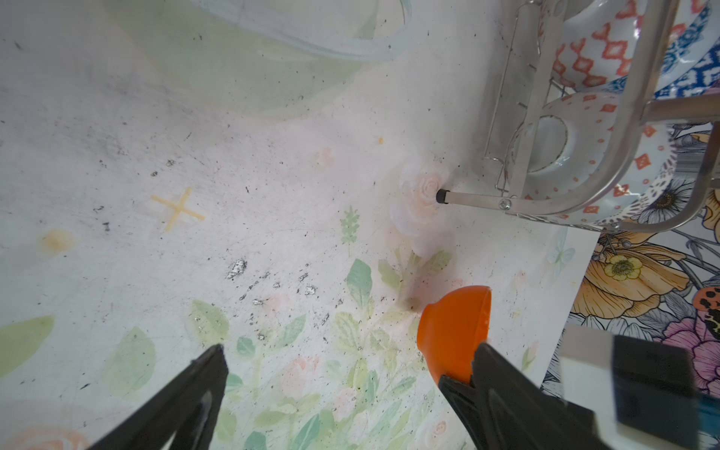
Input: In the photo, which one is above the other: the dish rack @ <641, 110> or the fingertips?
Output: The dish rack @ <641, 110>.
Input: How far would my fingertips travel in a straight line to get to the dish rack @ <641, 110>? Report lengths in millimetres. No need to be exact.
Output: Approximately 226 millimetres.
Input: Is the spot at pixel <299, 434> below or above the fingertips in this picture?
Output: Below.
